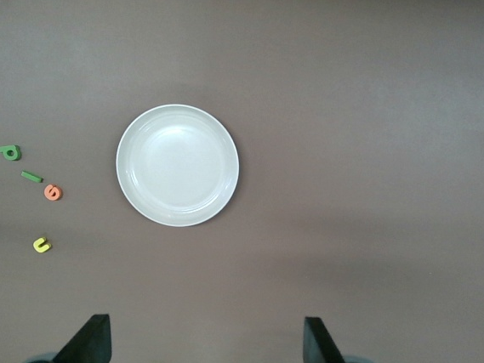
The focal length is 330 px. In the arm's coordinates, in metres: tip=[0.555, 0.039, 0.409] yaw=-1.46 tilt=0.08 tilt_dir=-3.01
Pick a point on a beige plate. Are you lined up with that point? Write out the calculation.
Beige plate: pixel (179, 165)
Spot straight below the gripper: (222, 194)
Gap right in the image ≈ -0.072 m
Gap up in the image ≈ 0.049 m
Image right, in the arm's axes = (cos(yaw), sin(yaw)) = (cos(-1.46), sin(-1.46)) = (0.111, -0.994)
Image up, in the arm's axes = (-sin(yaw), cos(yaw)) = (0.994, 0.111)
Move = gap right × image right + gap up × image up = -0.072 × (0.111, -0.994) + 0.049 × (0.994, 0.111) = (0.041, 0.077) m
Target = tip + move = (0.555, 0.039) + (0.041, 0.077) = (0.596, 0.116) m
Length of the move = √(0.041² + 0.077²) = 0.087 m
Lined up (within 0.02 m)? 0.087 ≥ 0.02, so no
